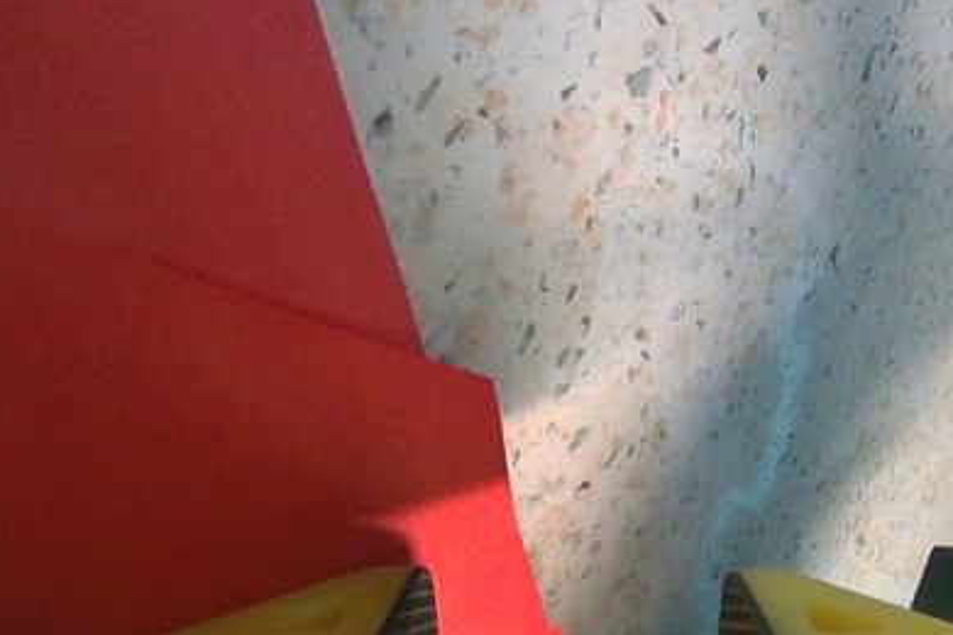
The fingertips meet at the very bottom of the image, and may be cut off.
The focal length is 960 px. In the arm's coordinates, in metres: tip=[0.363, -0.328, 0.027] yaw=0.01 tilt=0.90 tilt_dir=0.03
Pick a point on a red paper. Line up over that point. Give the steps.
Red paper: pixel (64, 450)
Spot straight below the gripper: (471, 550)
Offset right in the picture ≈ -0.036 m
Offset up in the picture ≈ 0.033 m
Picture right, in the arm's axes = (cos(yaw), sin(yaw)) = (cos(0.01), sin(0.01)) = (1.000, 0.010)
Picture up, in the arm's axes = (-sin(yaw), cos(yaw)) = (-0.010, 1.000)
Move = offset right × picture right + offset up × picture up = -0.036 × (1.000, 0.010) + 0.033 × (-0.010, 1.000) = (-0.036, 0.033) m
Goal = tip + move = (0.363, -0.328) + (-0.036, 0.033) = (0.327, -0.295) m
Length of the move = √((-0.036)² + 0.033²) = 0.049 m
Lined up to begin with (within 0.02 m)? 0.049 ≥ 0.02, so no
